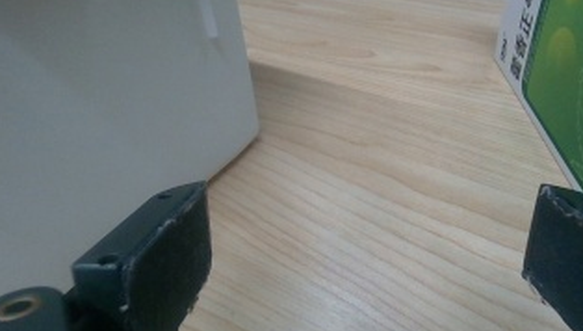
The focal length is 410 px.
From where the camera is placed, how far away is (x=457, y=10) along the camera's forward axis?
13.18 inches

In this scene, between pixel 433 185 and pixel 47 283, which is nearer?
pixel 47 283

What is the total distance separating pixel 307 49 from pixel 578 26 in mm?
185

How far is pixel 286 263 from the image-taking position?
16.3cm

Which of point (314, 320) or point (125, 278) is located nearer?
point (125, 278)

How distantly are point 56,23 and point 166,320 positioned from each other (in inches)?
3.83

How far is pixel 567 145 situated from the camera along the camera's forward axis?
0.174 meters

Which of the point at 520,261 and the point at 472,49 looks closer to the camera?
the point at 520,261

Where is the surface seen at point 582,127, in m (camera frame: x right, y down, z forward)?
(0.123, -0.016, 0.161)

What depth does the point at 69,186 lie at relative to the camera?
143 millimetres

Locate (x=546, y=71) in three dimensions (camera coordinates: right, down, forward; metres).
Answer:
(0.126, -0.047, 0.191)

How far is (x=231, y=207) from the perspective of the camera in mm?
191

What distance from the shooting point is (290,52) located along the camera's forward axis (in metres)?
0.309

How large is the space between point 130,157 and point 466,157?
154 mm

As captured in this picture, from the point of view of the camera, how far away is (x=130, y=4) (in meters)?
0.143

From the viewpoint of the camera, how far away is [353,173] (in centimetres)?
19.8

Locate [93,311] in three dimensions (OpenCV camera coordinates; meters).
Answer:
(-0.031, 0.023, 0.065)

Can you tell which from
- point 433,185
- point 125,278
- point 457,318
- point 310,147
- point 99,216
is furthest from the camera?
point 310,147

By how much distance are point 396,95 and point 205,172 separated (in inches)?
4.93

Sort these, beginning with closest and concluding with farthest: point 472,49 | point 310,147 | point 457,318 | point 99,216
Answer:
point 457,318 → point 99,216 → point 310,147 → point 472,49

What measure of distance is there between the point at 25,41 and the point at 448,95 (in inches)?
8.14

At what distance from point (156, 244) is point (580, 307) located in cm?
8.1

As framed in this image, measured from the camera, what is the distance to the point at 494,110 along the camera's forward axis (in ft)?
0.731
